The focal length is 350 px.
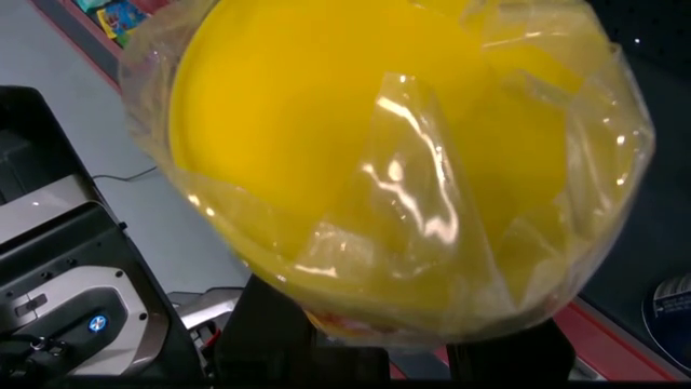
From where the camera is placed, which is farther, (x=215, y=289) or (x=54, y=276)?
(x=215, y=289)

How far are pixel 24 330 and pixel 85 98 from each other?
5.267 ft

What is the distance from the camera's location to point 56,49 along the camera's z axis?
174.3cm

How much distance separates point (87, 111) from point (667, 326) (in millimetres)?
1955

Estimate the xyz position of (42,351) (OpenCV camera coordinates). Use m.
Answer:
(-0.301, 0.155, 0.353)

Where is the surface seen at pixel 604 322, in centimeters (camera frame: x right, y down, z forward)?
(18.6, 9.1, 25.4)

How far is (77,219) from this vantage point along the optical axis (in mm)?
412

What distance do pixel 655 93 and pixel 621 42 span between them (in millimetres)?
74

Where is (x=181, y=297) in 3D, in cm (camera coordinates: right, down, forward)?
(-47.5, 29.7, 103.1)

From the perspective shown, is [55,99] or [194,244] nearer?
[194,244]

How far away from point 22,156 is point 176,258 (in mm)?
872

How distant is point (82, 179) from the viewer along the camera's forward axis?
1.421ft

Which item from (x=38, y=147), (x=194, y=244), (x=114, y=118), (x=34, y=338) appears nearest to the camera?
(x=34, y=338)

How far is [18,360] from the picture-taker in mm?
341

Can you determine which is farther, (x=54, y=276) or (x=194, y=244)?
(x=194, y=244)

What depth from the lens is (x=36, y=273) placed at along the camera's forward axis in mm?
394

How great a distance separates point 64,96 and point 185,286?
1.14 metres

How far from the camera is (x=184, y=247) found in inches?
49.77

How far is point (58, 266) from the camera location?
15.84 inches

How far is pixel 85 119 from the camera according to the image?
1.55m

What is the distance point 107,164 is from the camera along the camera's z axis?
4.726 ft

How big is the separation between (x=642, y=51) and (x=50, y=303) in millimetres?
695

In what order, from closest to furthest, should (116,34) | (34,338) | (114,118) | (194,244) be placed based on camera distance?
(34,338) < (116,34) < (194,244) < (114,118)
